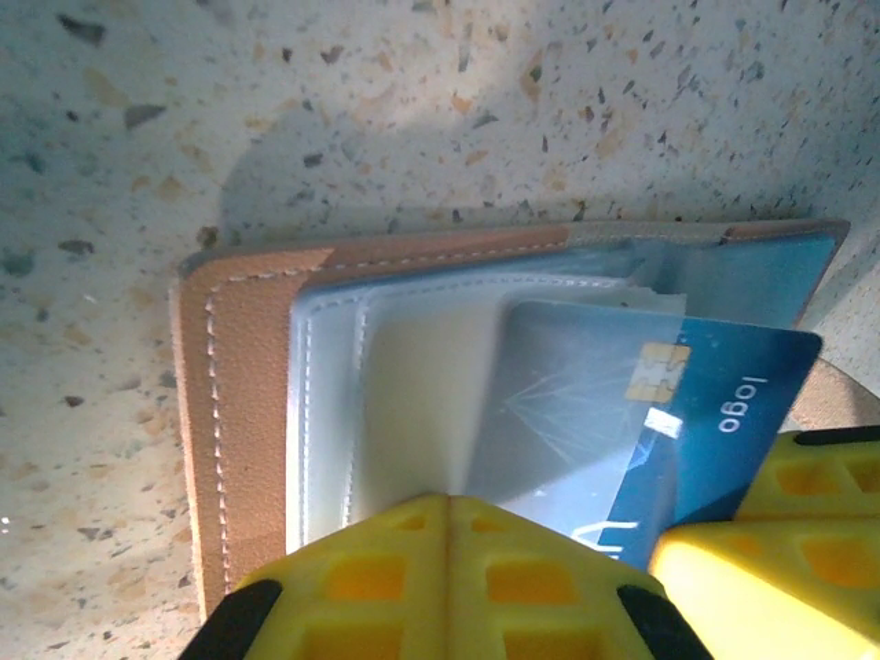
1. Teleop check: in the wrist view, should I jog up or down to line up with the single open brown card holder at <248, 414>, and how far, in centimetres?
up: 3.1 centimeters
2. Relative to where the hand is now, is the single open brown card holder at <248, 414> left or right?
left
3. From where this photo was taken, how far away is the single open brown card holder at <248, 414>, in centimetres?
about 7.0 centimeters
